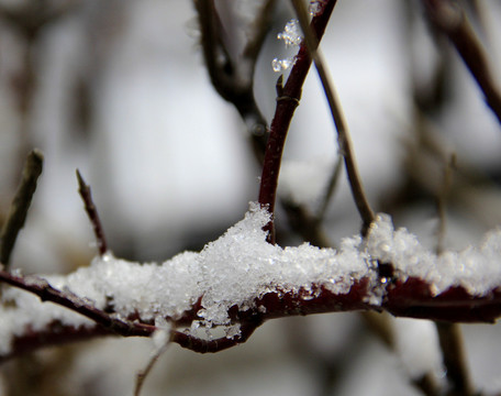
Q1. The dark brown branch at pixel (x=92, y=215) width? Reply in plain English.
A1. About 0.003 metres.

